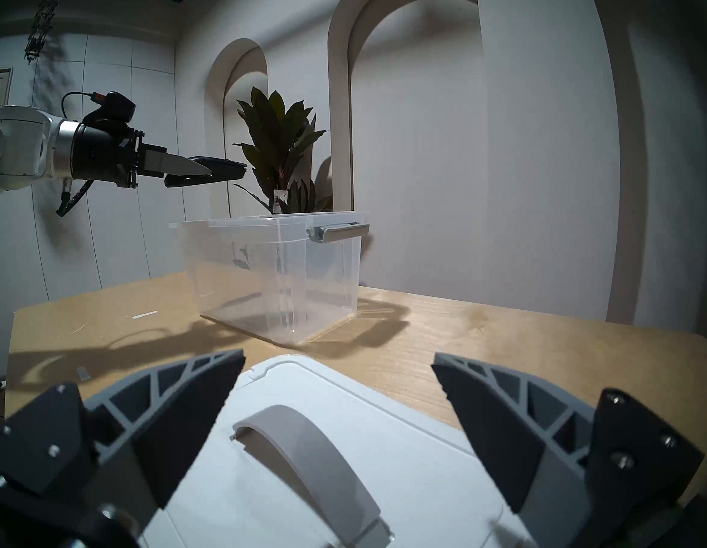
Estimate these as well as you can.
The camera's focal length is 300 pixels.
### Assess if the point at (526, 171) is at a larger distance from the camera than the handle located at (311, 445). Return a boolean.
True

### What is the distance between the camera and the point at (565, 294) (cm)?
113.2

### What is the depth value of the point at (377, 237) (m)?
1.755

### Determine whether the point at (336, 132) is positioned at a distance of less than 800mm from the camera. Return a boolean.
False

